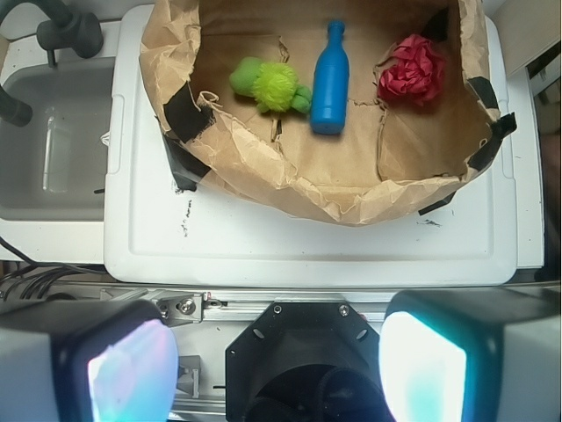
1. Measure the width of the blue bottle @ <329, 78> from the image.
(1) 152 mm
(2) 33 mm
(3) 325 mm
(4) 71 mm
(2)
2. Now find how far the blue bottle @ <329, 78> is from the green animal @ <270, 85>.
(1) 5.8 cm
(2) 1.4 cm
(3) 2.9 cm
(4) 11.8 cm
(1)
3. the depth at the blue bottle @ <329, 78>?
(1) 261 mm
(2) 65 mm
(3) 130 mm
(1)
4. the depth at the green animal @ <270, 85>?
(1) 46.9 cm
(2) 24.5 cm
(2)
